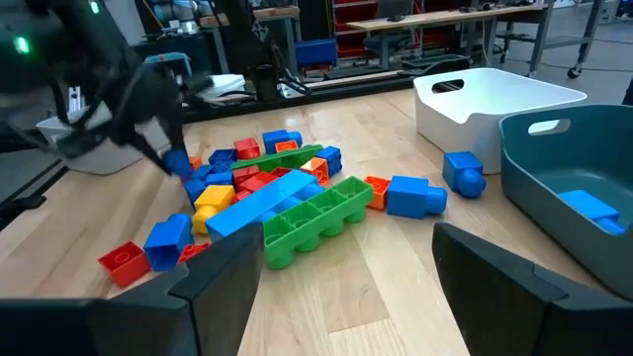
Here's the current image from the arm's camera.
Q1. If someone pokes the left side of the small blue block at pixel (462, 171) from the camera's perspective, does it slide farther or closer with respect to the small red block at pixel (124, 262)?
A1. farther

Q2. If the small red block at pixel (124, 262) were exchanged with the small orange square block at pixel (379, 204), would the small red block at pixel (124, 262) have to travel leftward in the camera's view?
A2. no

